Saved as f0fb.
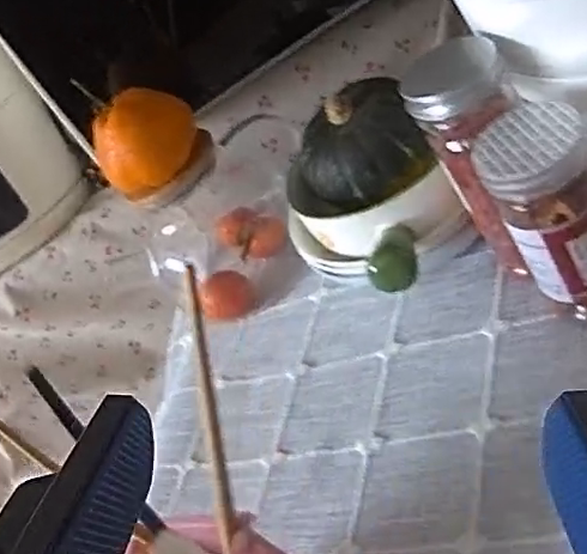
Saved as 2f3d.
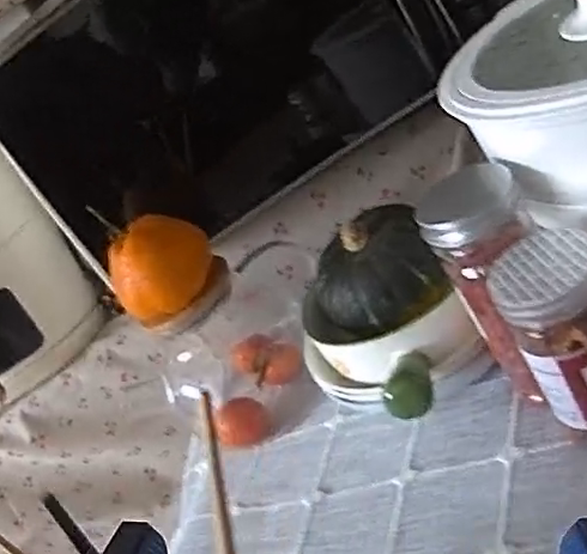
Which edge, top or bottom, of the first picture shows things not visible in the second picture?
bottom
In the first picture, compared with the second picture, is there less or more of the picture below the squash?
more
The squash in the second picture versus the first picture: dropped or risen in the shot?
dropped
